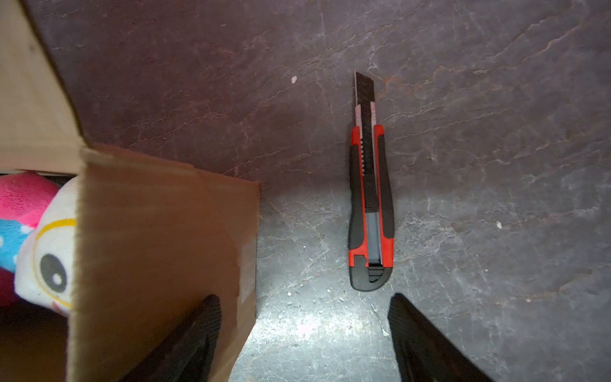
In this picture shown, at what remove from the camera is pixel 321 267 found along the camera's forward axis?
0.209 meters

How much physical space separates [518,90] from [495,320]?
0.650ft

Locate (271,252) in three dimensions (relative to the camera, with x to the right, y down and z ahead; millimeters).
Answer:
(-30, 62, 214)

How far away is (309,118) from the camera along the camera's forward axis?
21.8 centimetres

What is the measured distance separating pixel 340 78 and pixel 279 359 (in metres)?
0.266

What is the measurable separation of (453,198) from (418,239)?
48 millimetres

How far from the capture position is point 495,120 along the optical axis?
0.201 m

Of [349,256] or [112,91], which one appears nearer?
[349,256]

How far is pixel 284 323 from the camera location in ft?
0.687

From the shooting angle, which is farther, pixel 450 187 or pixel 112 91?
pixel 112 91

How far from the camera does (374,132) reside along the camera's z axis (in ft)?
0.663

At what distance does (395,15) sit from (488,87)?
0.112m

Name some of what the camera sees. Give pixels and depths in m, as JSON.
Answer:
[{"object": "red-and-black utility knife", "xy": [370, 198], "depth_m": 0.193}]

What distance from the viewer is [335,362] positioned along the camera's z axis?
203mm

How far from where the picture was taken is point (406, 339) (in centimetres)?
7.9

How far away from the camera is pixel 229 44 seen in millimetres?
231

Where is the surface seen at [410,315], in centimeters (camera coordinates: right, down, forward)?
(3.9, 4.4, 7.7)
